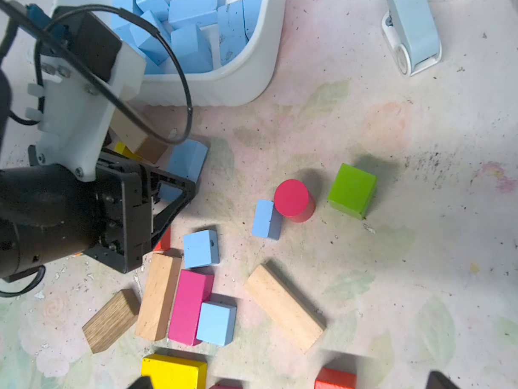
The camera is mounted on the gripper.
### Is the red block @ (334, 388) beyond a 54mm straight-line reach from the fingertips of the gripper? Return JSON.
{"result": true}

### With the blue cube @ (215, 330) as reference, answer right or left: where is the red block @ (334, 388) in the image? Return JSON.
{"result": "right"}

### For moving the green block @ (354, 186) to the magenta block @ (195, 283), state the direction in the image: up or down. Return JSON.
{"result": "down"}

